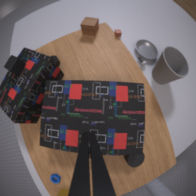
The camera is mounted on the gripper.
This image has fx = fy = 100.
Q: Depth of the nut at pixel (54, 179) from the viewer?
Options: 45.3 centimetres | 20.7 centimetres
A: 20.7 centimetres
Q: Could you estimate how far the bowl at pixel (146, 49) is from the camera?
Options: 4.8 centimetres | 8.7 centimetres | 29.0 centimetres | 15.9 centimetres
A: 29.0 centimetres
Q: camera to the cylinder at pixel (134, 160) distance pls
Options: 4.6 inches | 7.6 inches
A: 7.6 inches
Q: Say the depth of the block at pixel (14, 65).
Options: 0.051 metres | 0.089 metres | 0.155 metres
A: 0.155 metres
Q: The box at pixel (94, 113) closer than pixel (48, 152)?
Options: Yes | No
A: Yes
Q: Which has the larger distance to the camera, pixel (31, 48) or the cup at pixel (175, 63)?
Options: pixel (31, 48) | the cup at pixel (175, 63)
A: pixel (31, 48)
